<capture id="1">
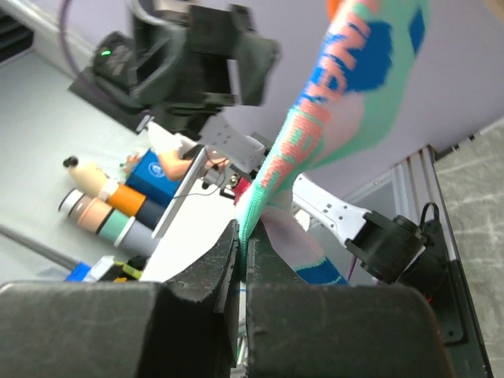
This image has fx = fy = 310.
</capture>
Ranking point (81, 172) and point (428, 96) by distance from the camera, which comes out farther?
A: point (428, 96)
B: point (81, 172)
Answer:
B
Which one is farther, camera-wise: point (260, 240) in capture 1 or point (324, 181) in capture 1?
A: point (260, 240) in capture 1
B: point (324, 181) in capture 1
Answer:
B
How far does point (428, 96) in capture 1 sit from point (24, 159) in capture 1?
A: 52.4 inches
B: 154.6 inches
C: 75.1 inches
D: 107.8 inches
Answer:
D
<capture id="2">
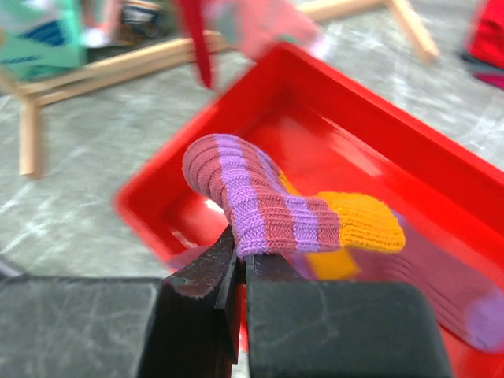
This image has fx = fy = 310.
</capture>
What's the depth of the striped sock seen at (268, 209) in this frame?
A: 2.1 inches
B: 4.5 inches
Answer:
B
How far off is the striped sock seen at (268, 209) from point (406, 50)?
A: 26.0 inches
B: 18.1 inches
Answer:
B
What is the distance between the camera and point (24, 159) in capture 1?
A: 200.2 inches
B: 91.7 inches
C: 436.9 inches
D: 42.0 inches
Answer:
B
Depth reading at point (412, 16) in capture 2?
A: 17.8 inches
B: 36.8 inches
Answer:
A
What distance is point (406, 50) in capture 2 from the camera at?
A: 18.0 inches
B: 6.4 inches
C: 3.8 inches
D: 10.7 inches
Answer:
A
